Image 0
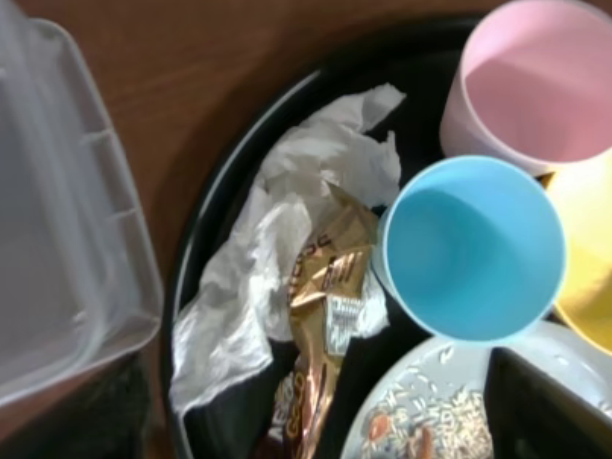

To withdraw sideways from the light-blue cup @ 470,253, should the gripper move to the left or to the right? Left.
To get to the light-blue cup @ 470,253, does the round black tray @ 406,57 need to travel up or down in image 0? Down.
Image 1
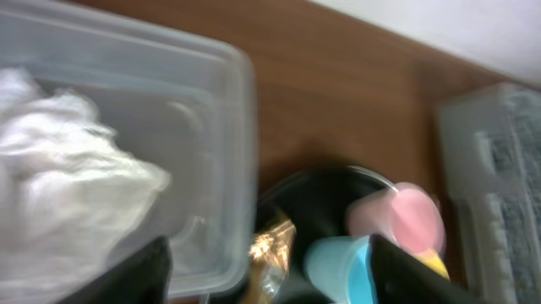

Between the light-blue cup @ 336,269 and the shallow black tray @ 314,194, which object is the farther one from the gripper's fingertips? The shallow black tray.
